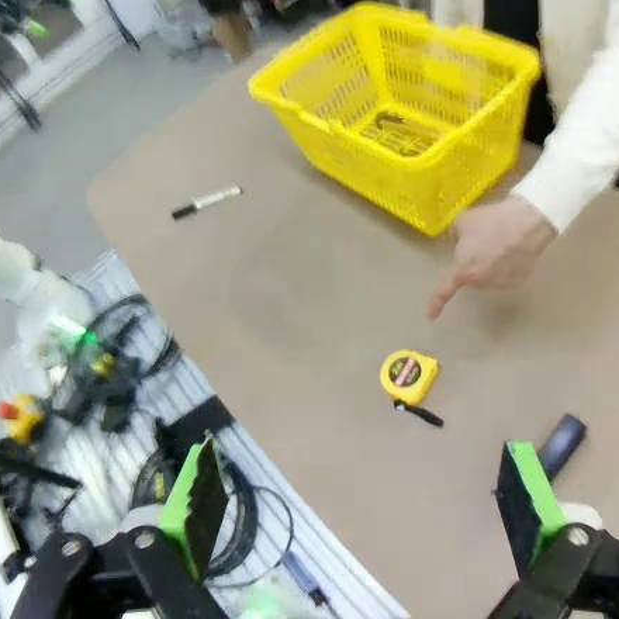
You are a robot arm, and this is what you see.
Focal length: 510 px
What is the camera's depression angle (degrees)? 54°
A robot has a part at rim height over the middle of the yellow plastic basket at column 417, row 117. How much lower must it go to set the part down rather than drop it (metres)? 0.183 m
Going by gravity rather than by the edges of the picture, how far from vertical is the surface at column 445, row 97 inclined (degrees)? 7°
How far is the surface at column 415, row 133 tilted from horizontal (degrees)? 1°
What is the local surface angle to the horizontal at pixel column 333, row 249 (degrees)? 0°
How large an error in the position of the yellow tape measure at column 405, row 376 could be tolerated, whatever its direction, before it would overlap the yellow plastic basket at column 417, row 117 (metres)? 0.153 m
